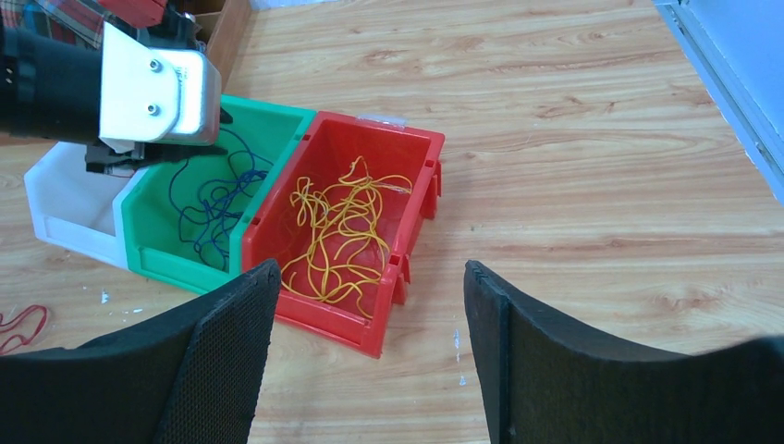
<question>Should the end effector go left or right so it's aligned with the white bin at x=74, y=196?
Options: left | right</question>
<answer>left</answer>
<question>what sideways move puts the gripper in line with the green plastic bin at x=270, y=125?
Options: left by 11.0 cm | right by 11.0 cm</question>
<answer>left by 11.0 cm</answer>
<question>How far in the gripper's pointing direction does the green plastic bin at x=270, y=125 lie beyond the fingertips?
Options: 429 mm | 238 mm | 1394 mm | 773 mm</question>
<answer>238 mm</answer>
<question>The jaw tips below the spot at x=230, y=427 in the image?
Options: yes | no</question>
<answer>no</answer>
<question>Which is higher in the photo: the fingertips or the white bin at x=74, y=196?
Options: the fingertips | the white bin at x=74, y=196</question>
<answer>the white bin at x=74, y=196</answer>
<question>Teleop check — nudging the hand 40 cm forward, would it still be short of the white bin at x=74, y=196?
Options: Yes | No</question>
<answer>No</answer>
